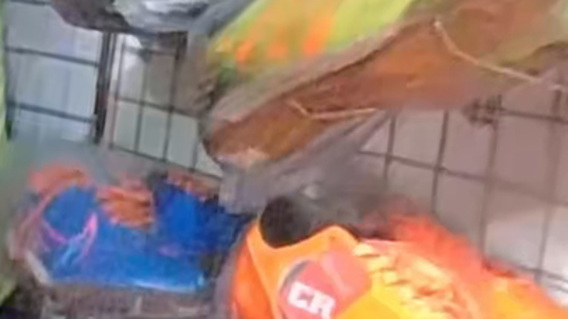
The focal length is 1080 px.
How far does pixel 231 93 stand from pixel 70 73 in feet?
2.029

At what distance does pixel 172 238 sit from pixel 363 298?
0.235 metres

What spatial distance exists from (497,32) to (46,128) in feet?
2.558

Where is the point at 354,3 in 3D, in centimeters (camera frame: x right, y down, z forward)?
(3.7, -8.2, 56.5)

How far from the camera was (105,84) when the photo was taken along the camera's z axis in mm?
1141

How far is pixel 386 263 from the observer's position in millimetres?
653

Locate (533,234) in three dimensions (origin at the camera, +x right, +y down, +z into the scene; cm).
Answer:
(17.2, 5.2, 73.4)

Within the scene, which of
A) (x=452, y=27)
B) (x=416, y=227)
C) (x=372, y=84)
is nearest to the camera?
(x=452, y=27)

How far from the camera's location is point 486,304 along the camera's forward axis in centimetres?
63.6

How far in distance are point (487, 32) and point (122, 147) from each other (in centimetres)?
62.2

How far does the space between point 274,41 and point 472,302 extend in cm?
19.5

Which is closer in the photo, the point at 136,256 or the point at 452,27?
the point at 452,27

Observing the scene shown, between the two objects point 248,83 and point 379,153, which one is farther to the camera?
point 379,153

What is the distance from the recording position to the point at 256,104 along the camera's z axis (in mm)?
638

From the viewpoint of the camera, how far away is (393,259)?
658 millimetres

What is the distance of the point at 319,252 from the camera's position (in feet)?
2.159

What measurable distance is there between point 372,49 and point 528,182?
0.219 metres

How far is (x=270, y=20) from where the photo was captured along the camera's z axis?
618 millimetres

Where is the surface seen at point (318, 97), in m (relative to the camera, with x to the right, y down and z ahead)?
(0.020, -0.037, 0.638)

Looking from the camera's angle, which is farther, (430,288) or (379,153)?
(379,153)

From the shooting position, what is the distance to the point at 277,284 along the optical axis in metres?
0.674

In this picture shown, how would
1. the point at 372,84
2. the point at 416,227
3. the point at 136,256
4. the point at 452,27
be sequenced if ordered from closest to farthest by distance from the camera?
the point at 452,27, the point at 372,84, the point at 416,227, the point at 136,256

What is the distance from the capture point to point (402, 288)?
2.059 feet
